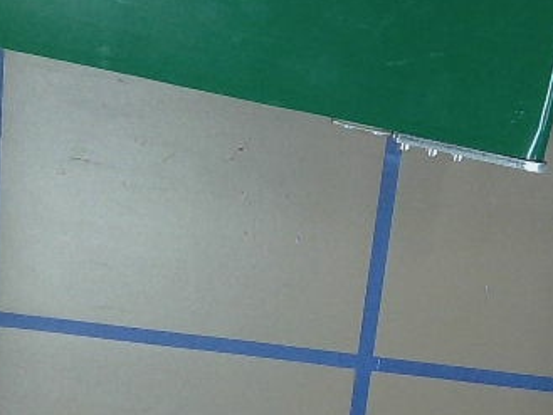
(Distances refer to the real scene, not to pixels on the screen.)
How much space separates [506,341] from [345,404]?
11.4 cm

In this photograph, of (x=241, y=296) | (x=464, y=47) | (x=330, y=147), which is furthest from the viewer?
(x=241, y=296)

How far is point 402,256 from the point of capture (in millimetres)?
494

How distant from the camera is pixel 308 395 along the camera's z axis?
527 mm

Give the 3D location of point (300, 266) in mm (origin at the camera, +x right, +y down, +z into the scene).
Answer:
(15, 37, 505)

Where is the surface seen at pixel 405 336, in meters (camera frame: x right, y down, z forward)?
(0.084, 0.084, 0.508)

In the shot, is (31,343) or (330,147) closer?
(330,147)

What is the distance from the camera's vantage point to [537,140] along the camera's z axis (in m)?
0.395

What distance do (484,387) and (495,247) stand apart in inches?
3.76

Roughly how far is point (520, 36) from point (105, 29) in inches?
8.36

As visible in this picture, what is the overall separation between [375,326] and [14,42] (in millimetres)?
272

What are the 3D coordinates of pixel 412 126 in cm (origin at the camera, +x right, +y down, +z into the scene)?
(7.1, -4.2, 40.2)

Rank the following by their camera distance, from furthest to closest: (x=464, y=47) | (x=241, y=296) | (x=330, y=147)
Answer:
(x=241, y=296) > (x=330, y=147) > (x=464, y=47)

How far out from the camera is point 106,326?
1.749 feet

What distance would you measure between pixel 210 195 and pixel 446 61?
7.14 inches

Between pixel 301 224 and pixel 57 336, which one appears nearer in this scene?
pixel 301 224

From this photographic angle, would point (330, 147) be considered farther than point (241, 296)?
No

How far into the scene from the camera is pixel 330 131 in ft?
1.573

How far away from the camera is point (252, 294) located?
1.687 feet

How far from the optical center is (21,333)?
1.781 ft

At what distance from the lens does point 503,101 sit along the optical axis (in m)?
0.391

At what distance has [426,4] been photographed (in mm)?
383

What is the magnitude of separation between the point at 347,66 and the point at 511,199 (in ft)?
0.495
